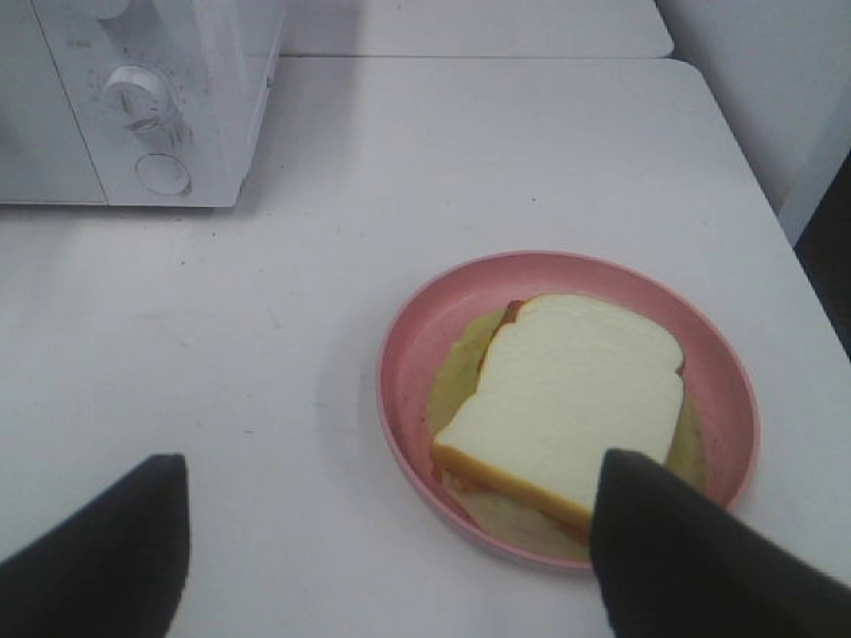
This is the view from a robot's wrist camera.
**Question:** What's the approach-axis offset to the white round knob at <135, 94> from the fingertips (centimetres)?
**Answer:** 35.6 centimetres

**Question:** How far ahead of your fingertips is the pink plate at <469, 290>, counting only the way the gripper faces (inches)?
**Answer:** 13.3 inches

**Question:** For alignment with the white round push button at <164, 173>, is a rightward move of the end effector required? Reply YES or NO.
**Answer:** NO

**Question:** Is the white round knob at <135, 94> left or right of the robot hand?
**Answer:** Left

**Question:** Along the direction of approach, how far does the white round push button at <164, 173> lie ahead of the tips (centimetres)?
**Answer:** 40.3 centimetres

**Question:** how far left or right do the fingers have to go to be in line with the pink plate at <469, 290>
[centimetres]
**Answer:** Right by 5.8 centimetres

